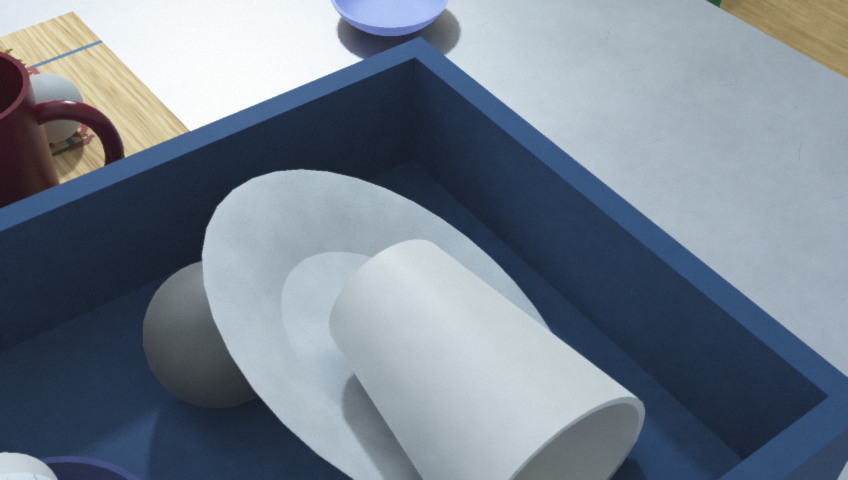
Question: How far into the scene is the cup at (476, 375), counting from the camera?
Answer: 37.5 cm

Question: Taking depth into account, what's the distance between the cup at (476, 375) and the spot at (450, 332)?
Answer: 2.1 cm

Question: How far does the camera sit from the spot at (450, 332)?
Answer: 38.9 cm

